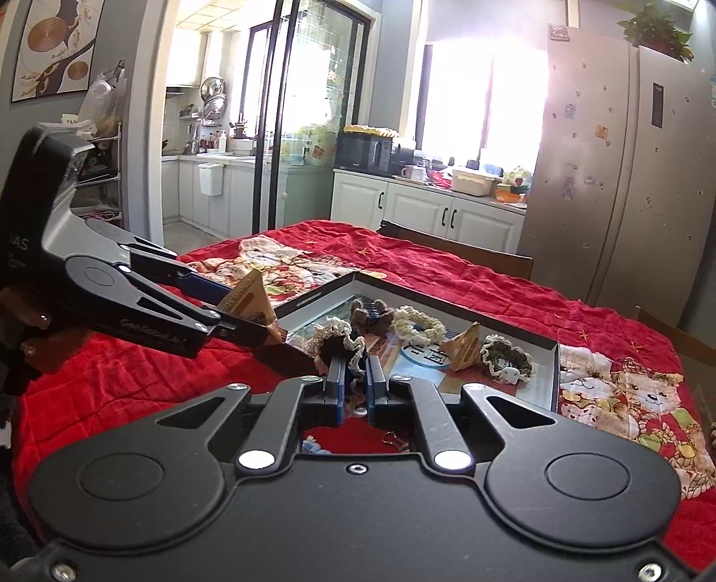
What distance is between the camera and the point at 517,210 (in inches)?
64.14

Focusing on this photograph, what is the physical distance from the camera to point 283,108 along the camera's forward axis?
1.81 meters

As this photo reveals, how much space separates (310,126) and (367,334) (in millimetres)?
2060

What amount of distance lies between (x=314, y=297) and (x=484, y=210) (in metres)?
1.58

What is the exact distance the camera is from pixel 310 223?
33.28 inches

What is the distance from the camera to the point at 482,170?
6.478 ft

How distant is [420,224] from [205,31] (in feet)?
11.79

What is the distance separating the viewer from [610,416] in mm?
278

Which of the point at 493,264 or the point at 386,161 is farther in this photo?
the point at 386,161

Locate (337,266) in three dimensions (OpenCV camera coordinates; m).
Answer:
(-0.035, -0.028, 0.617)

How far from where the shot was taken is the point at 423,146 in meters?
2.32

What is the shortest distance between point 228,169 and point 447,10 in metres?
2.27

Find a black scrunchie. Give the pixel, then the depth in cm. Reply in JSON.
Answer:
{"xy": [338, 341], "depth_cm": 13.2}

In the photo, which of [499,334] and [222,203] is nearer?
[499,334]

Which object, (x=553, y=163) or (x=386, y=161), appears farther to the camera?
(x=386, y=161)

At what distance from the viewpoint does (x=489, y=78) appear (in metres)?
1.88

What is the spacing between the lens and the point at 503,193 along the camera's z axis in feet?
5.89

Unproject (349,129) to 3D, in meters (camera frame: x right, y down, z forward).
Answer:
(-0.047, -1.073, 2.184)
